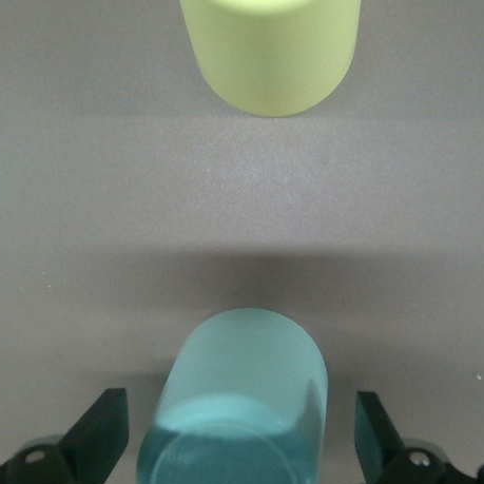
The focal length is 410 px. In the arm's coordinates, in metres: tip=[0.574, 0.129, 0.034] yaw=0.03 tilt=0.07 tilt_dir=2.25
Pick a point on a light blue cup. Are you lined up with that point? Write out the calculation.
Light blue cup: at (235, 434)
Spot straight below the gripper: (245, 403)
Gap right in the image: about 0.002 m
Gap up in the image: about 0.011 m (measured in the arm's xy plane; from this camera angle, the point appears below the landing spot)
Image right, in the arm's axes = (cos(yaw), sin(yaw)) = (cos(0.03), sin(0.03)) = (1.000, 0.030)
Image up, in the arm's axes = (-sin(yaw), cos(yaw)) = (-0.030, 1.000)
Move = gap right * image right + gap up * image up = 0.002 * (1.000, 0.030) + 0.011 * (-0.030, 1.000) = (0.002, 0.011) m
Goal = tip + move = (0.574, 0.129) + (0.002, 0.011) = (0.576, 0.140) m
Distance to move = sqrt(0.002^2 + 0.011^2) = 0.011 m
Lined up (within 0.02 m)? 0.011 < 0.02, so yes
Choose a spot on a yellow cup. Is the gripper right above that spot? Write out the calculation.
Yellow cup: at (273, 57)
Spot straight below the gripper: (245, 403)
Gap right in the image: about 0.014 m
Gap up in the image: about 0.129 m
Image right, in the arm's axes = (cos(yaw), sin(yaw)) = (cos(0.03), sin(0.03)) = (1.000, 0.030)
Image up, in the arm's axes = (-sin(yaw), cos(yaw)) = (-0.030, 1.000)
Move = gap right * image right + gap up * image up = 0.014 * (1.000, 0.030) + 0.129 * (-0.030, 1.000) = (0.010, 0.129) m
Goal = tip + move = (0.574, 0.129) + (0.010, 0.129) = (0.584, 0.258) m
Distance to move = sqrt(0.010^2 + 0.129^2) = 0.129 m
Lined up (within 0.02 m)? 0.129 >= 0.02, so no
